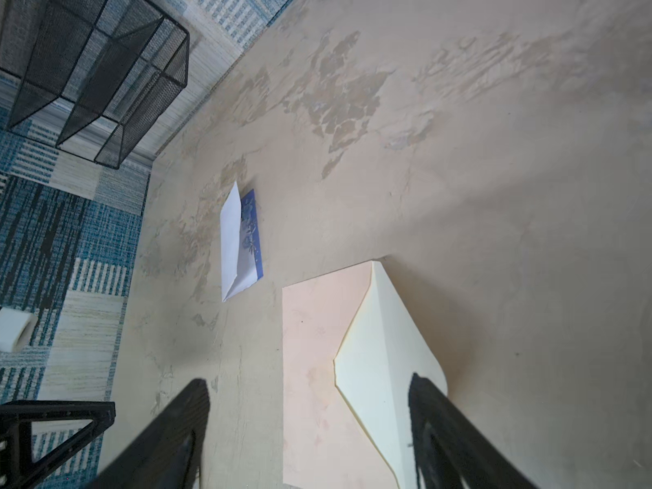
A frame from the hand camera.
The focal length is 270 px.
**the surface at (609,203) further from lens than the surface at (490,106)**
No

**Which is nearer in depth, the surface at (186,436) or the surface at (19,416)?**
The surface at (186,436)

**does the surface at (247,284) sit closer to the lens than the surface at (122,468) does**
No

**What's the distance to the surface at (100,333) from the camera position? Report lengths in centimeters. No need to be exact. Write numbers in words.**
Fifty-nine centimetres

